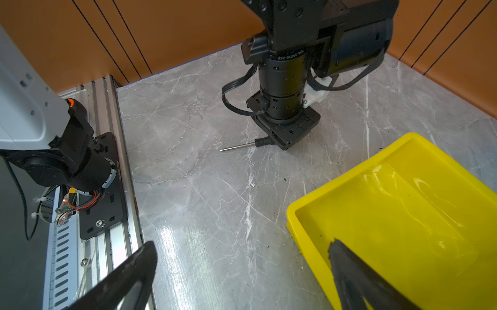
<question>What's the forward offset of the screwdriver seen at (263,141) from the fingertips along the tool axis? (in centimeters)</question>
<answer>25.3 centimeters from the fingertips.</answer>
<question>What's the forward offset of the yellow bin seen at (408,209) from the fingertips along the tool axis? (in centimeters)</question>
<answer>14.4 centimeters from the fingertips.</answer>
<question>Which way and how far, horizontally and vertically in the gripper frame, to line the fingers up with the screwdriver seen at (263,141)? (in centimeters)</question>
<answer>Shift 4.3 centimeters right and 5.5 centimeters down.</answer>
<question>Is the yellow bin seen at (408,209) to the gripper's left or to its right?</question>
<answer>Right, as far as I can tell.</answer>
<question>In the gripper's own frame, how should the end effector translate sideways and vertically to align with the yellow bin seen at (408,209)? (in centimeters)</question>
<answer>Move 26.6 centimeters right and 11.8 centimeters down.</answer>
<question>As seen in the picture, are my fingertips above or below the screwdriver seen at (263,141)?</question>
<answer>In the picture, the fingertips are below the screwdriver seen at (263,141).</answer>
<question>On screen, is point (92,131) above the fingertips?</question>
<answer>Yes.</answer>
